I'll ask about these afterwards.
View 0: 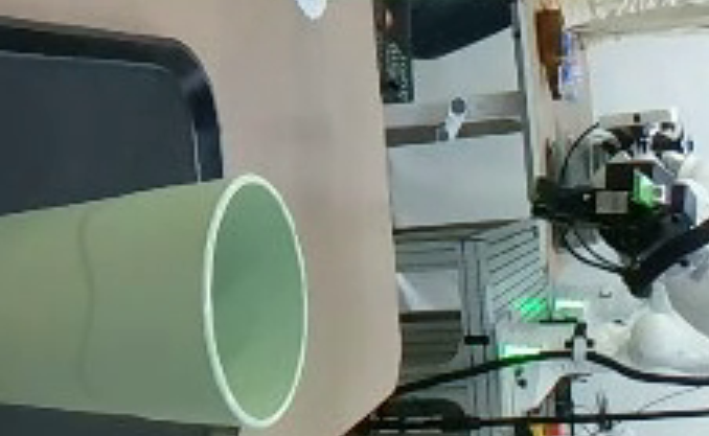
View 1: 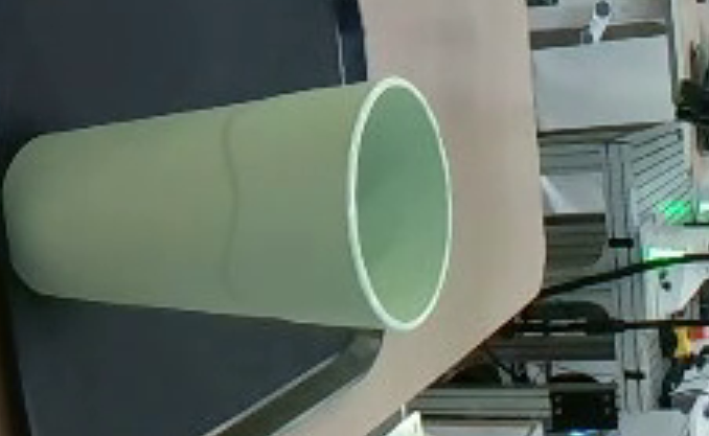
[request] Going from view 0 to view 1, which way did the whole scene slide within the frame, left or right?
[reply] Right
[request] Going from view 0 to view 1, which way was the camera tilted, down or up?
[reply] Down
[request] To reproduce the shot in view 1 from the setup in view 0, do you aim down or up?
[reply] Down
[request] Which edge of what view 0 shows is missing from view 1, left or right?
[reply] Right
